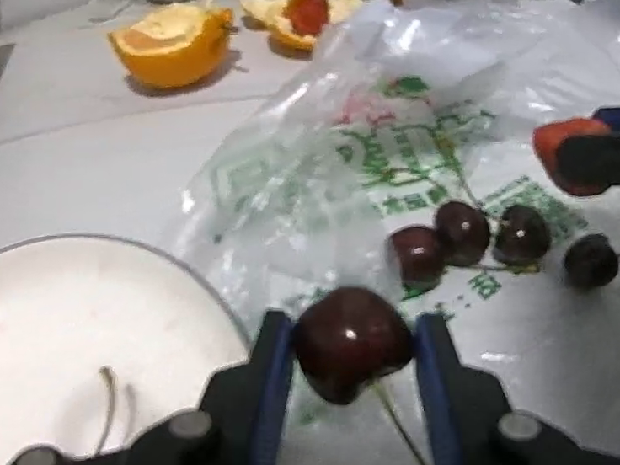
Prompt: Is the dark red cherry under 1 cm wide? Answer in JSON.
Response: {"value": false}

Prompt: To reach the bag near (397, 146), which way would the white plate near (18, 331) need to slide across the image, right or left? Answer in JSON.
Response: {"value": "right"}

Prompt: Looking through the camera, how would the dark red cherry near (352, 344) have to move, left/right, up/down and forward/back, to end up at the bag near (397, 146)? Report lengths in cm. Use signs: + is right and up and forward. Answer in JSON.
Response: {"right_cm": 2.6, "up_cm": 6.3, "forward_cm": 18.2}

